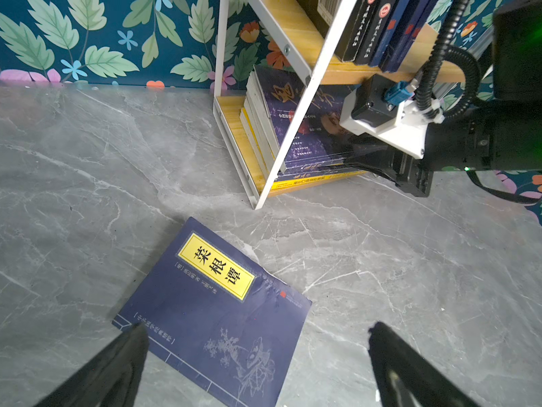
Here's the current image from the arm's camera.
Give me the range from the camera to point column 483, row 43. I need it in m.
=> 0.660 m
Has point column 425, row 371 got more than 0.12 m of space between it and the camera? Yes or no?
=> no
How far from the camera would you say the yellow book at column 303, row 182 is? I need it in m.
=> 0.350 m
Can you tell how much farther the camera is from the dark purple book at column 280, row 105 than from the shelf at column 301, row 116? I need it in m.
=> 0.108 m
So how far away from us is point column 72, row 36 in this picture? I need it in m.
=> 0.335 m
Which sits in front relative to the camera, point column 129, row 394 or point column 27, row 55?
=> point column 129, row 394
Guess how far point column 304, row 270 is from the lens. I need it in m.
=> 0.324 m
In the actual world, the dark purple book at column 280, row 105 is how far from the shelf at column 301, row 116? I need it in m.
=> 0.121 m
